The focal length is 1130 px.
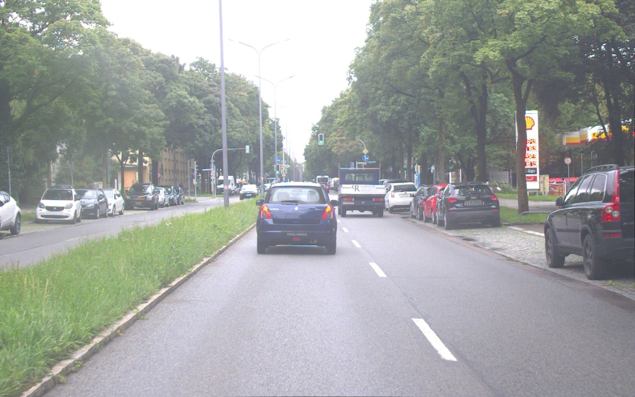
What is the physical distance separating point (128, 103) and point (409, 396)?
2591 inches

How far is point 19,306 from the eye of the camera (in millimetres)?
9335

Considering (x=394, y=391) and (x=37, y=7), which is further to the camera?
(x=37, y=7)

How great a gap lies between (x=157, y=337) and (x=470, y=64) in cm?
3178

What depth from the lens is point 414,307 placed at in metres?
14.1

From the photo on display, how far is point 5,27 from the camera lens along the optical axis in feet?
154

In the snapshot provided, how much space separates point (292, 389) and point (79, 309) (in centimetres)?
288

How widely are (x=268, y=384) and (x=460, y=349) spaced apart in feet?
8.72

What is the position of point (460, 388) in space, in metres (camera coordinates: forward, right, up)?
(8.53, 1.09, -1.45)

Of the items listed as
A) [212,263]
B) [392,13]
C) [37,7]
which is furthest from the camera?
[37,7]

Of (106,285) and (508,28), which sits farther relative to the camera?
(508,28)

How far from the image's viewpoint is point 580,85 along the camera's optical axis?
46855 mm

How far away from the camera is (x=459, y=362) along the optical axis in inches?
383

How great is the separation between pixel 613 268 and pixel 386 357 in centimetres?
815

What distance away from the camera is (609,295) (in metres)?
15.6

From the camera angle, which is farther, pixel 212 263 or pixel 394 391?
pixel 212 263

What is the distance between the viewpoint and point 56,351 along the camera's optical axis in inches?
336

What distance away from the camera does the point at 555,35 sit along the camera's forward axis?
3549cm

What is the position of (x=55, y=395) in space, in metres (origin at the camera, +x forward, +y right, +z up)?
(7.95, -1.82, -1.40)

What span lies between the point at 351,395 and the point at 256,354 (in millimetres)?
2074

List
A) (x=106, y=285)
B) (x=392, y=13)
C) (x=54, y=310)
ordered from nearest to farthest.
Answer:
(x=54, y=310)
(x=106, y=285)
(x=392, y=13)

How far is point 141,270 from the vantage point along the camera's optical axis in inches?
560

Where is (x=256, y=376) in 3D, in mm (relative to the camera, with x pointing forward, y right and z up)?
(8825, -460, -1406)
